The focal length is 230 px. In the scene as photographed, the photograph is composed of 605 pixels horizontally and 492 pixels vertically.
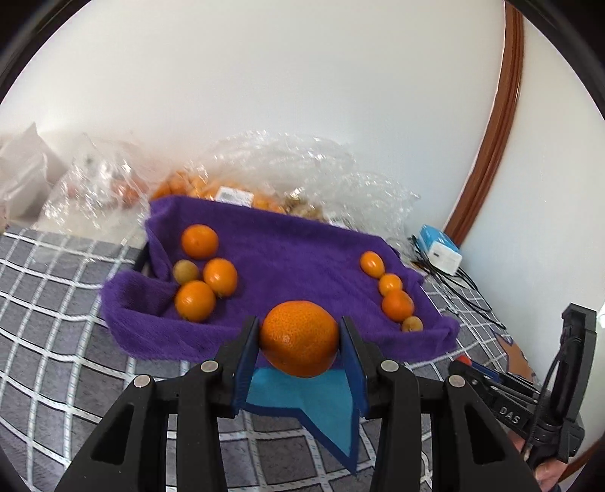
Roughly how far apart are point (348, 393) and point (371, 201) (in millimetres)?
364

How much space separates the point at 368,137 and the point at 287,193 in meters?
0.22

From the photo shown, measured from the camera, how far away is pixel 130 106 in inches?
10.90

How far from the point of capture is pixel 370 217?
1.493 feet

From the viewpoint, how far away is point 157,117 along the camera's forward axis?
0.31m

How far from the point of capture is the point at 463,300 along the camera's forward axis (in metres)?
0.39

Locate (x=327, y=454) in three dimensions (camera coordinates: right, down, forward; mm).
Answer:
(19, 131, 118)

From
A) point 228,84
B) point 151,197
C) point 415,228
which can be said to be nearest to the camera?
point 151,197

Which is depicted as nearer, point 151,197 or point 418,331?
point 418,331

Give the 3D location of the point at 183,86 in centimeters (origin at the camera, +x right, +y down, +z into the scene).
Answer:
(-21.0, -32.0, 29.2)

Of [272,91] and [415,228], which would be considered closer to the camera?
[272,91]

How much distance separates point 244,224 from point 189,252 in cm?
9.8

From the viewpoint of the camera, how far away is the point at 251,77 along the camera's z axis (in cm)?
31.5

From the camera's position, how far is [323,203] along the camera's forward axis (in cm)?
38.9

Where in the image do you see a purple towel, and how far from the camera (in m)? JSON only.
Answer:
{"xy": [287, 261], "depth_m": 0.288}

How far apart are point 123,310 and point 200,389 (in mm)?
97

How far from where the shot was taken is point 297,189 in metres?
0.41

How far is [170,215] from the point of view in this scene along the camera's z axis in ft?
0.77
